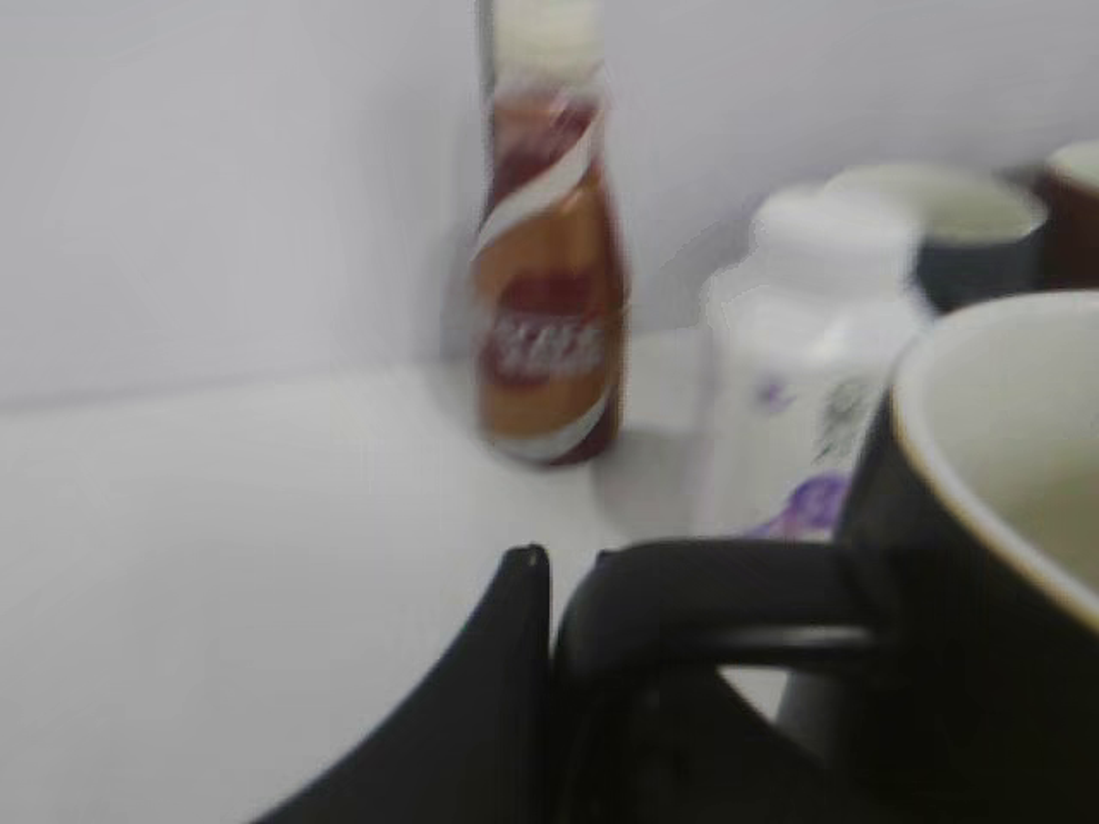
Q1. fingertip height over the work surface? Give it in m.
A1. The fingertips are 0.104 m off the work surface.

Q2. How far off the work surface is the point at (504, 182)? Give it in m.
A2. Measured up from the work surface, the point at (504, 182) is at 0.105 m.

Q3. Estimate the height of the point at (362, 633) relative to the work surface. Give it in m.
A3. Measured up from the work surface, the point at (362, 633) is at 0.000 m.

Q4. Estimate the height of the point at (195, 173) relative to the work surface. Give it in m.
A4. Relative to the work surface, the height of the point at (195, 173) is 0.092 m.

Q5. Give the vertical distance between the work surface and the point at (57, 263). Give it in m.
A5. Measured up from the work surface, the point at (57, 263) is at 0.061 m.

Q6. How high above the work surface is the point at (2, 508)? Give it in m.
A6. The point at (2, 508) is 0.000 m above the work surface.

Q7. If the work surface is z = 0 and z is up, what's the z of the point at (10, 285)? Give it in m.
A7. Measured up from the work surface, the point at (10, 285) is at 0.054 m.

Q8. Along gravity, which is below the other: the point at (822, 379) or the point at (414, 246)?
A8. Of the point at (822, 379) and the point at (414, 246), the point at (414, 246) is lower.

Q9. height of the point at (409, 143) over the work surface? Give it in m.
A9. The point at (409, 143) is 0.099 m above the work surface.

